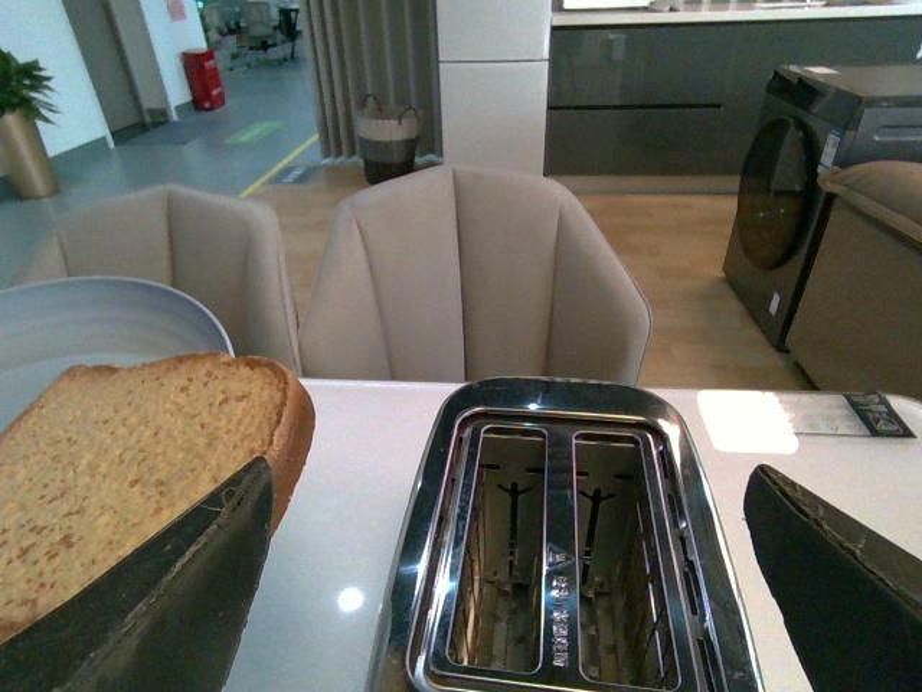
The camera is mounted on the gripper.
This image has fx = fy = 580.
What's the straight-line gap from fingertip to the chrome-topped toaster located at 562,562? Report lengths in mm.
approx 184mm
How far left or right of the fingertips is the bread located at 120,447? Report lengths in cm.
Best guess: 12.3cm left.
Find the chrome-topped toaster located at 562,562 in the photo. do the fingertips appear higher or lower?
In the photo, the fingertips appear higher than the chrome-topped toaster located at 562,562.
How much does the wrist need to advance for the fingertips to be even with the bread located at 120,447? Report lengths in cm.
Around 7.4cm to go.
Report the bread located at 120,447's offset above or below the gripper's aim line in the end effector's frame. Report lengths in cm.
Shift 5.4cm down.
